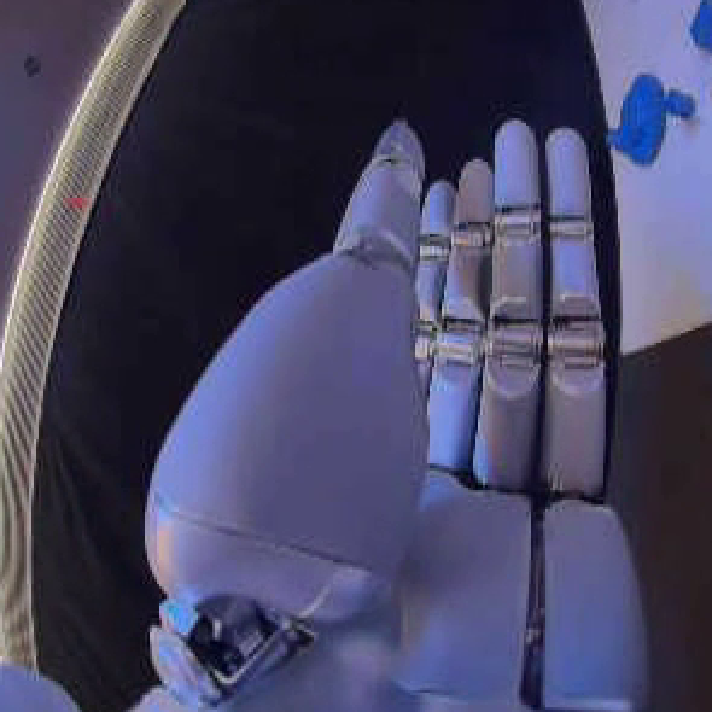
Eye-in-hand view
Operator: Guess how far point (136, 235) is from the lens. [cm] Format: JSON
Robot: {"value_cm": 96.7}
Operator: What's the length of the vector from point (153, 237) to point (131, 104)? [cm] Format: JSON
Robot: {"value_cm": 81.2}
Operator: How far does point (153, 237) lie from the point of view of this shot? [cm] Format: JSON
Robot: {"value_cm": 92.7}
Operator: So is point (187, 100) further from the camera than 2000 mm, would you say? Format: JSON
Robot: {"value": false}
